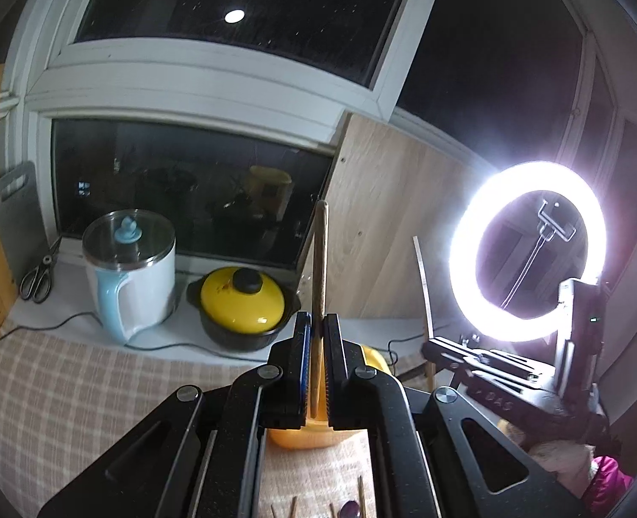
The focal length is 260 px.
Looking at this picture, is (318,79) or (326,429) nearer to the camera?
(326,429)

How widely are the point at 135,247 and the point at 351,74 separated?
458mm

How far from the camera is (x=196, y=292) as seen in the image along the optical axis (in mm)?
394

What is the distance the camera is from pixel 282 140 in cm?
42.9

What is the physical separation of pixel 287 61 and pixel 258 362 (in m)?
0.502

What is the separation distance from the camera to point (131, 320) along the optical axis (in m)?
0.326

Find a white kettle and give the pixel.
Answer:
(129, 271)

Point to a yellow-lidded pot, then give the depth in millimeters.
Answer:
[242, 307], 387 millimeters

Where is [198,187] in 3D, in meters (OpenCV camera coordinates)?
(-0.239, -0.141, 0.467)

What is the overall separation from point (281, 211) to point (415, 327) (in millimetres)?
457

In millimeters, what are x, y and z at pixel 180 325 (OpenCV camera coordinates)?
(-250, 121, 416)

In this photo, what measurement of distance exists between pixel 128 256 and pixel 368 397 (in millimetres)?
370

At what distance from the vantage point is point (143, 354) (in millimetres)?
334

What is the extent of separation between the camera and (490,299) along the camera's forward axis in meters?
0.310

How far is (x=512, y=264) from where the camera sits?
0.896 m

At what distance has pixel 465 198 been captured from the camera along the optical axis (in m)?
0.536

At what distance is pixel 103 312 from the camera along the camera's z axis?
0.855ft

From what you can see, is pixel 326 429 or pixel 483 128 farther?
pixel 483 128

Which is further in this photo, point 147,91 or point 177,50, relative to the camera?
point 147,91
